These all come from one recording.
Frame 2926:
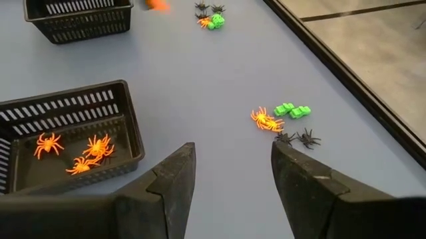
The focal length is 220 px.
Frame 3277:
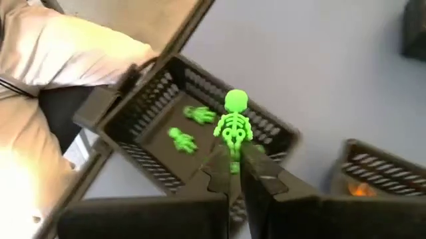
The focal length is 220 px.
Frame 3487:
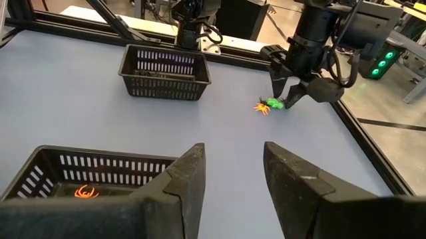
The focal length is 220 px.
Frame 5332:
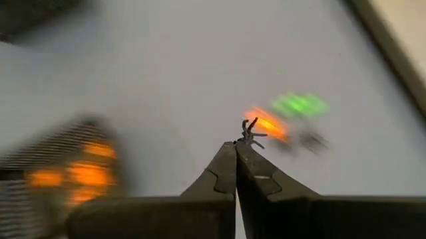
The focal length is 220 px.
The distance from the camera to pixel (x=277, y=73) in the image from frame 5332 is 0.291 m.
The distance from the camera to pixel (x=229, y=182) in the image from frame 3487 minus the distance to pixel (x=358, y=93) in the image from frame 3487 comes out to -2.300 m.
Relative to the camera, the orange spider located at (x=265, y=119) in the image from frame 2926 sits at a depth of 0.316 m.
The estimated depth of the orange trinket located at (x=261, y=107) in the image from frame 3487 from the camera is 0.454 m.
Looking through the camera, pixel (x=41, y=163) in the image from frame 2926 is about 0.248 m away.
